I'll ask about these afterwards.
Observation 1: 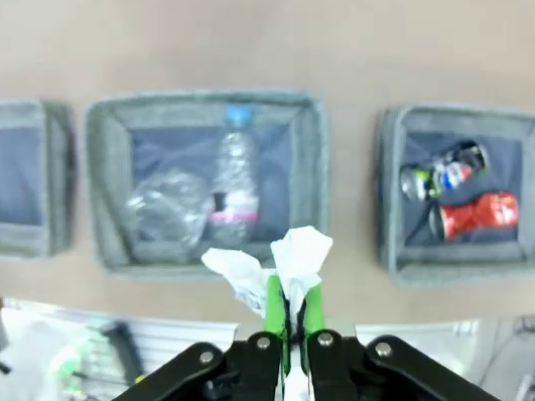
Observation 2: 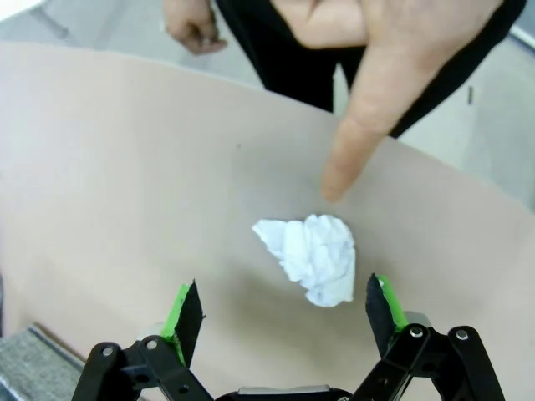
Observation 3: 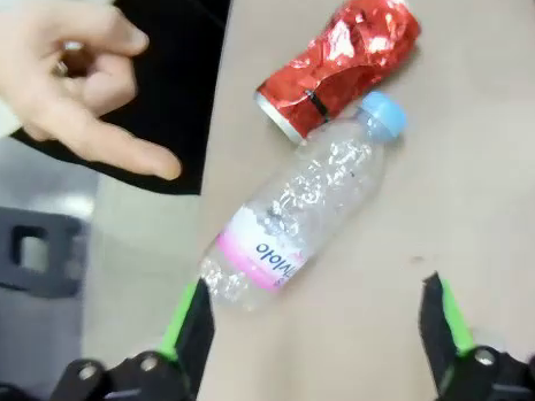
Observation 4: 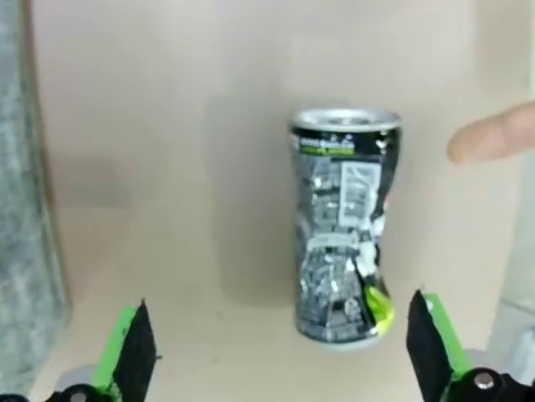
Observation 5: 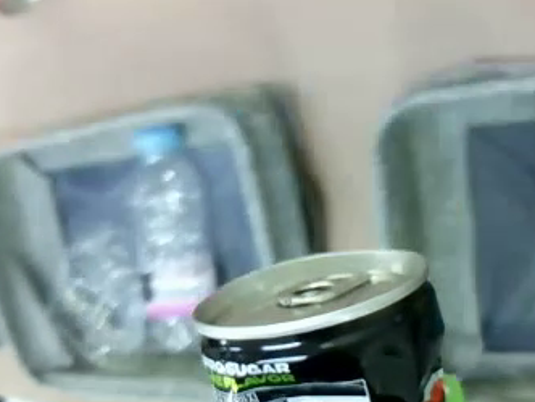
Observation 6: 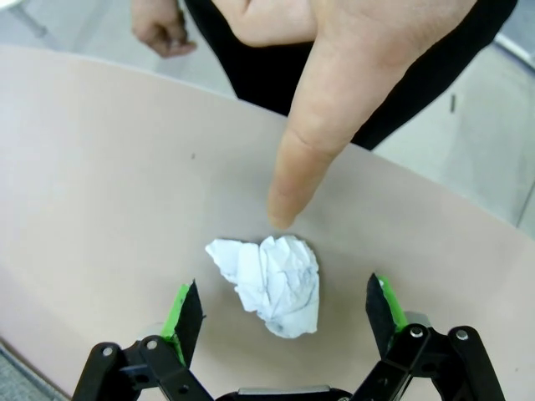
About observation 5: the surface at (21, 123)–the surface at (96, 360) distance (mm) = 237
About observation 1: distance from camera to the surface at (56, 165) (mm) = 438
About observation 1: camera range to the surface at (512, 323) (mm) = 1392
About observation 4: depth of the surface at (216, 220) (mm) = 245
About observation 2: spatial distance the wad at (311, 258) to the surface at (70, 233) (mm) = 212
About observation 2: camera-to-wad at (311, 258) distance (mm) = 172
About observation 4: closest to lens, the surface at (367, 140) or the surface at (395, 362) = surface at (367, 140)
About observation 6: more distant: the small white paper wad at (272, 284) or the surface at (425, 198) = surface at (425, 198)
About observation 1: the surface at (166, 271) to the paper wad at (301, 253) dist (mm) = 326
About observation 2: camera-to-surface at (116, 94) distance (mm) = 240
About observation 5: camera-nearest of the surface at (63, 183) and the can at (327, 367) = can at (327, 367)
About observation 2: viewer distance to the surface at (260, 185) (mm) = 211
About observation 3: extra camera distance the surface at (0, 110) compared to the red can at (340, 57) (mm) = 57
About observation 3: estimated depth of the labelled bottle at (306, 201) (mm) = 257
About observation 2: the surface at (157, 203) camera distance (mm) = 223
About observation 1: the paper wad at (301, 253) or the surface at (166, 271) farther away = surface at (166, 271)
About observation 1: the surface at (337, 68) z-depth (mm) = 464
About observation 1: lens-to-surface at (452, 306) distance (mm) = 508
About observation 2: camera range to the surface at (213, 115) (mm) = 221
